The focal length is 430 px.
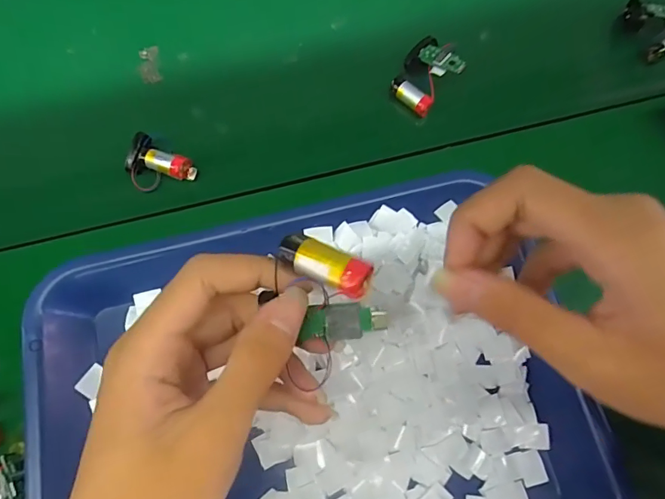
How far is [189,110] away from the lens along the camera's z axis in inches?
14.35

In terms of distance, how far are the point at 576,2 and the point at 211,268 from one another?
0.420 metres

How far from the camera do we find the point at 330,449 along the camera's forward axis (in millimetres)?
277

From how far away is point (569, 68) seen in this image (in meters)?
0.376

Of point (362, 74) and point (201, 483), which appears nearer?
point (201, 483)

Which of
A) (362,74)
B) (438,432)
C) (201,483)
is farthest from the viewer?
(362,74)

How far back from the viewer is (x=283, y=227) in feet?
0.980

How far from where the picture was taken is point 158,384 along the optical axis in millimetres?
159

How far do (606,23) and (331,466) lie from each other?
1.435ft

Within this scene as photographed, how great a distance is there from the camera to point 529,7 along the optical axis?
1.259ft

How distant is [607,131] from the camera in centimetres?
44.8

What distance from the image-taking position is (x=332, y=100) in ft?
1.244

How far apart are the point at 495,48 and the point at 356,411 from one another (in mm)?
322

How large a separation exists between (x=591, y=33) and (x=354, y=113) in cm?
22.8

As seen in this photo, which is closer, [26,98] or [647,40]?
[647,40]

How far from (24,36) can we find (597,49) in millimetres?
722

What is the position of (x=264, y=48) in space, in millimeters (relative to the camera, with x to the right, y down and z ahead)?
(-60, -178, 386)

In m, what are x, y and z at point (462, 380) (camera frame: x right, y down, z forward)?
(0.086, 0.087, 0.285)

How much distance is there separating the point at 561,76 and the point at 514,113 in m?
0.061

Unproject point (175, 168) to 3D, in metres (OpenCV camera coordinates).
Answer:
(-0.120, -0.062, 0.336)

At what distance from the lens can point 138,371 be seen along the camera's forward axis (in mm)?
155

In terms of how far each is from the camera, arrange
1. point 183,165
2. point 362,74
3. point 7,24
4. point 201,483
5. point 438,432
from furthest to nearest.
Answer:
point 7,24 → point 362,74 → point 183,165 → point 438,432 → point 201,483

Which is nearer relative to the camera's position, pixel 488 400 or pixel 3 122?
pixel 488 400
